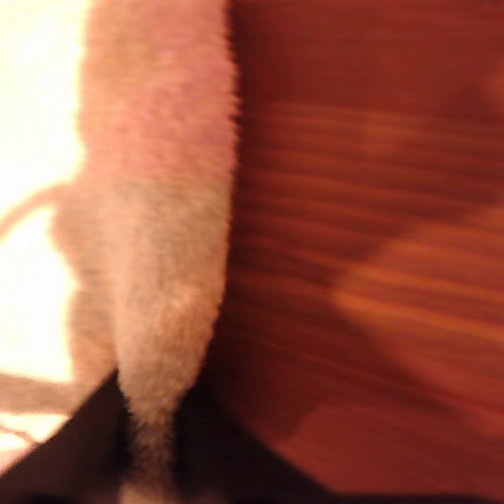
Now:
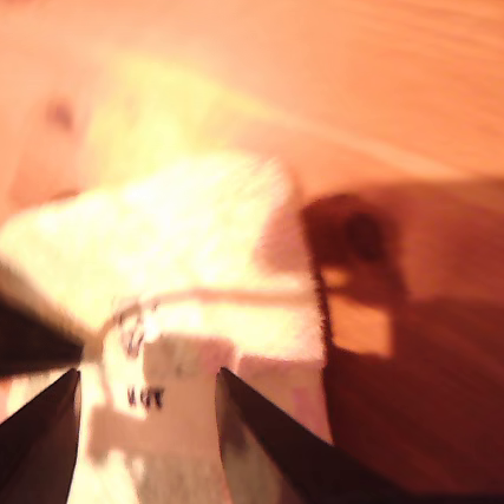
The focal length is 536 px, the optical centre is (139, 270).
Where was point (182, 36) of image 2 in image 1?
out of view
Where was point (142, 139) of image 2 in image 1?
out of view
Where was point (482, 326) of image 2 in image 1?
out of view
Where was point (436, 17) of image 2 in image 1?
out of view
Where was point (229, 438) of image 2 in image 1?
on the gripper
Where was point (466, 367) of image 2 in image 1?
out of view
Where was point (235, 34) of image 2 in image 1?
out of view
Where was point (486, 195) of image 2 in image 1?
out of view
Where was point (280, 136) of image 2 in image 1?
out of view
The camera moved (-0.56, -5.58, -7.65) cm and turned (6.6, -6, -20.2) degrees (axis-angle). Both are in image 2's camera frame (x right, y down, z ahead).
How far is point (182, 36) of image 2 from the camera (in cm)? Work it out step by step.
In image 1: out of view, so can't triangulate
Depth ≈ 21.9 cm
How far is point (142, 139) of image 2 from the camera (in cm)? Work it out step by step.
In image 1: out of view, so can't triangulate
Depth ≈ 23.1 cm
